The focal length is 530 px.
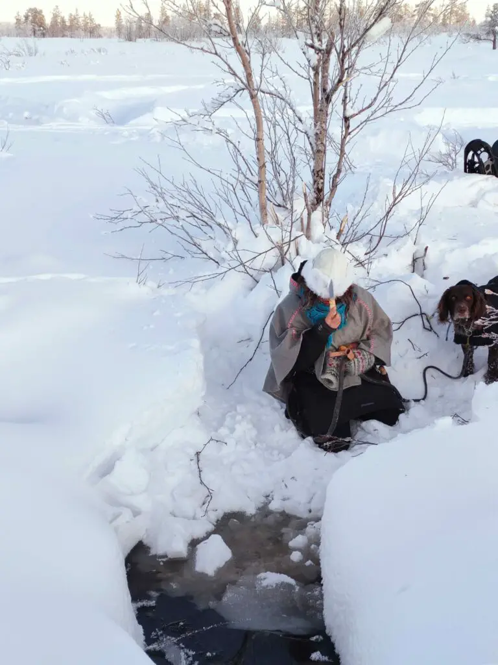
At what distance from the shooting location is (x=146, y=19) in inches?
151

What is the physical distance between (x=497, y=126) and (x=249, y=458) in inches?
321

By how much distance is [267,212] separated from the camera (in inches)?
185

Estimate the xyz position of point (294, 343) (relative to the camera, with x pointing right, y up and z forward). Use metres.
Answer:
(0.27, -0.07, 3.14)

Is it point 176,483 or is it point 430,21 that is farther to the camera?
point 430,21

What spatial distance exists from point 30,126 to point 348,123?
22.1 feet

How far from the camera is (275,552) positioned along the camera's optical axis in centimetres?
262

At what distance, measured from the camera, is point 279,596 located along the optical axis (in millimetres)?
2389

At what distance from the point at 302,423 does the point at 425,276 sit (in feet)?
6.16

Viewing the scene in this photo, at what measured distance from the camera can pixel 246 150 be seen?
24.4ft

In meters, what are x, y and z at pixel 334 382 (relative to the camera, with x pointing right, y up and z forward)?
(0.52, -0.30, 3.20)

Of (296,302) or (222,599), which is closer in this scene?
(222,599)

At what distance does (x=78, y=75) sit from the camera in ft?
44.3

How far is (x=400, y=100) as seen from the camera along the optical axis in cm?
1008

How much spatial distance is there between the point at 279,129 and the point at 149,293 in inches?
164

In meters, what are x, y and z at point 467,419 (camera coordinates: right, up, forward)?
(1.32, -0.53, 3.19)

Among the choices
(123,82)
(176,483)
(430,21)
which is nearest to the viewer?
(176,483)

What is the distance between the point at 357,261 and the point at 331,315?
4.75 feet

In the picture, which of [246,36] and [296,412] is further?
[246,36]

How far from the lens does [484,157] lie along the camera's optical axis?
6.44 metres

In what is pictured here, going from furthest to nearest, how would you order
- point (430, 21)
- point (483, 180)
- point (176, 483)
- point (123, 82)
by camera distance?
1. point (123, 82)
2. point (483, 180)
3. point (430, 21)
4. point (176, 483)

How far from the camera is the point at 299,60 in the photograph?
1317 centimetres

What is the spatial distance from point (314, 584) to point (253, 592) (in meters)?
0.29
